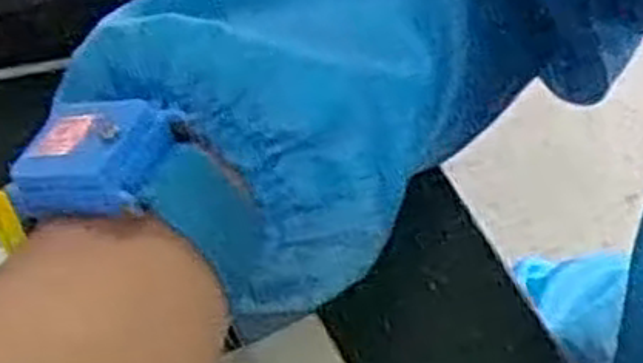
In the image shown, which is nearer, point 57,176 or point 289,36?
point 57,176

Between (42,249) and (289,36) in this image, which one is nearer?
(42,249)

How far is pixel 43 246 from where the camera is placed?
0.752 ft

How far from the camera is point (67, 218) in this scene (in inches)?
9.23

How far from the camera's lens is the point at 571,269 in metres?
0.547

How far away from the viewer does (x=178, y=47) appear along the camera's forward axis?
0.253 meters

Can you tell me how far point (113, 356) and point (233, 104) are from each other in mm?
67

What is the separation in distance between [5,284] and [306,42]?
0.302 feet

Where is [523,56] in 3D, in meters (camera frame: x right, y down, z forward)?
(0.060, -0.037, 0.320)

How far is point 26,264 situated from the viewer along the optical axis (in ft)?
0.737

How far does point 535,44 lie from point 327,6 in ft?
0.269

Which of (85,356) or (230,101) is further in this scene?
(230,101)

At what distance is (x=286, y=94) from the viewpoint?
0.251 meters

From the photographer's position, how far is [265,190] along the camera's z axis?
0.248m

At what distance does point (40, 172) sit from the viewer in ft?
0.768

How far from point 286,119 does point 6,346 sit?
8.2cm

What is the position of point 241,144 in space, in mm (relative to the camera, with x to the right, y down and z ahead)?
(-18, -8, 244)

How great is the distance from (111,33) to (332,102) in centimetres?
5.8

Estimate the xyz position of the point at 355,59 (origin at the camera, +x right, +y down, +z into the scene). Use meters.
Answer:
(0.008, -0.030, 0.260)

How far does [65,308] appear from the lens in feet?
0.705

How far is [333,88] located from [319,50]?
0.037 ft
